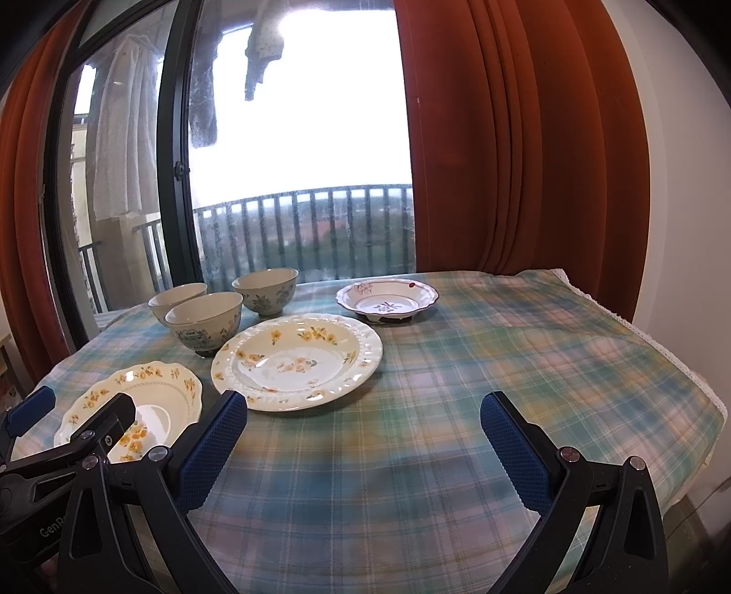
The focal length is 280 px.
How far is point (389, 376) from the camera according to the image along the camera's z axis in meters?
0.319

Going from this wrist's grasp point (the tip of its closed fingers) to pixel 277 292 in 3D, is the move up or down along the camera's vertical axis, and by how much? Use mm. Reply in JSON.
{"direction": "up", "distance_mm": 71}

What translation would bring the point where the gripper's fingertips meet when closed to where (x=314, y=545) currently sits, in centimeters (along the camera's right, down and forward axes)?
(-3.4, 12.1, 1.1)

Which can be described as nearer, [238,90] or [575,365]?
[575,365]

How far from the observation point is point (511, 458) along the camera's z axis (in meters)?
0.075

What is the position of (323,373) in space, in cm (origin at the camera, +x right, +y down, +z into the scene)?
(-4.6, 7.0, 31.9)

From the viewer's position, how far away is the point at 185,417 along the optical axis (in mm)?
232

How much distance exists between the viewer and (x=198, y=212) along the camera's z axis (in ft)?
2.359

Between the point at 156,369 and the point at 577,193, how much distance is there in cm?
90.3

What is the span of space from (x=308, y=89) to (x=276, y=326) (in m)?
0.650

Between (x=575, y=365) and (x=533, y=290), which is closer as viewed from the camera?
(x=575, y=365)

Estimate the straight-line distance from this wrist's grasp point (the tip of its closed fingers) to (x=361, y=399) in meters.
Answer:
0.166

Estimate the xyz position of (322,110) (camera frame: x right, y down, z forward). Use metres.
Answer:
(-0.110, -0.540, 0.605)

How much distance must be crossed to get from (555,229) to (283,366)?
0.675m

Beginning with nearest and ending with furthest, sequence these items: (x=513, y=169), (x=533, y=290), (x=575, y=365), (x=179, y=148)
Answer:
(x=575, y=365) < (x=513, y=169) < (x=533, y=290) < (x=179, y=148)

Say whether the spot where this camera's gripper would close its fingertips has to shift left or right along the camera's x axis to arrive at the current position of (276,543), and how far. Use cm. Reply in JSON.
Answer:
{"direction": "left", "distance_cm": 6.1}

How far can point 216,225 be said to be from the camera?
741 millimetres

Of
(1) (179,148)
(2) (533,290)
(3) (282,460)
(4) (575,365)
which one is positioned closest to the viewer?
(3) (282,460)

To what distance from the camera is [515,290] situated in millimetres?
556

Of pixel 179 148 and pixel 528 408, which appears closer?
pixel 528 408

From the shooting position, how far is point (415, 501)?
172mm

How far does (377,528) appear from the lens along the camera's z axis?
153 millimetres

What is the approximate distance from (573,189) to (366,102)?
0.577 m

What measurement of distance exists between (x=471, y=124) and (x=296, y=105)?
456mm

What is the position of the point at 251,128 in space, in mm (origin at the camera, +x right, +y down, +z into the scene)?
(-312, -515, 618)

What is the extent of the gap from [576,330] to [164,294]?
2.503 ft

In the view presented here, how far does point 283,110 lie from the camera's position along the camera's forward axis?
0.598 meters
